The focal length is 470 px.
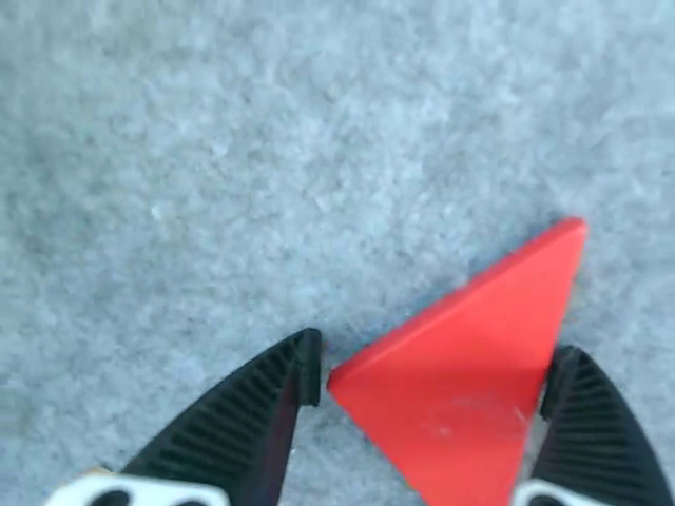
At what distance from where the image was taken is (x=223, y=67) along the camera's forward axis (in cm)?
9.9

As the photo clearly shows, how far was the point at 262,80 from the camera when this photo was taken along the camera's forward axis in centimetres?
9.9

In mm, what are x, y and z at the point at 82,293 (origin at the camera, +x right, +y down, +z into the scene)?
(-68, 10, 122)

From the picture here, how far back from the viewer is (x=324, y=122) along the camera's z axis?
101 mm

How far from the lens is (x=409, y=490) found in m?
0.132

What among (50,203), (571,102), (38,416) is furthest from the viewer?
(38,416)

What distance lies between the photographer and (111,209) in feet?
0.371

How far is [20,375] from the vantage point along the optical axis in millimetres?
134

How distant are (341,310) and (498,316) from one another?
0.036 metres

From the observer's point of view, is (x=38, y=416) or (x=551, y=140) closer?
(x=551, y=140)

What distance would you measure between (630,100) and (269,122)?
7.2cm

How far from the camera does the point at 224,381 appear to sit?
0.320 feet

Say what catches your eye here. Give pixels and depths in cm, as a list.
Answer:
- grey worktop [212, 158]: 10.6 cm
- red triangle [475, 337]: 10.6 cm

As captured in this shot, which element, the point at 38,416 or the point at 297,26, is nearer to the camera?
the point at 297,26

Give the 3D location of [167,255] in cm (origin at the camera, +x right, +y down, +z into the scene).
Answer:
(-4.4, 0.1, 11.6)

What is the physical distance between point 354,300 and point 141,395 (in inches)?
2.63

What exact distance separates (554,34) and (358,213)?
0.170ft

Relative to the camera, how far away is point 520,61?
9.2 centimetres
